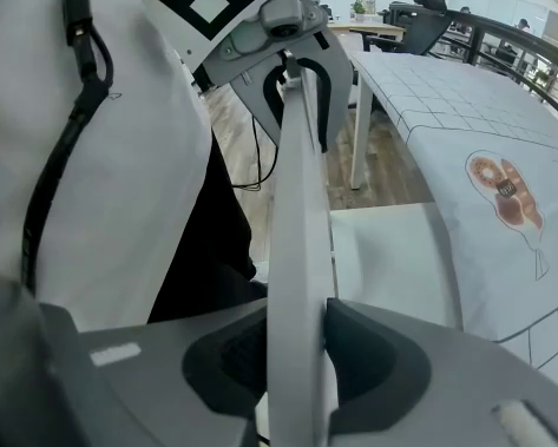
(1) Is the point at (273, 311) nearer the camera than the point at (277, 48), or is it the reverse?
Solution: The point at (273, 311).
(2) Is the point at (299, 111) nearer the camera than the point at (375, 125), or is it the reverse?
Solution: The point at (299, 111).
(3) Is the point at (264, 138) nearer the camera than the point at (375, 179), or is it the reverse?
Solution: The point at (375, 179).
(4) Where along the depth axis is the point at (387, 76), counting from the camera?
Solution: 31.0 cm.
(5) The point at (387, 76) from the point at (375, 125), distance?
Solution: 122.3 cm.
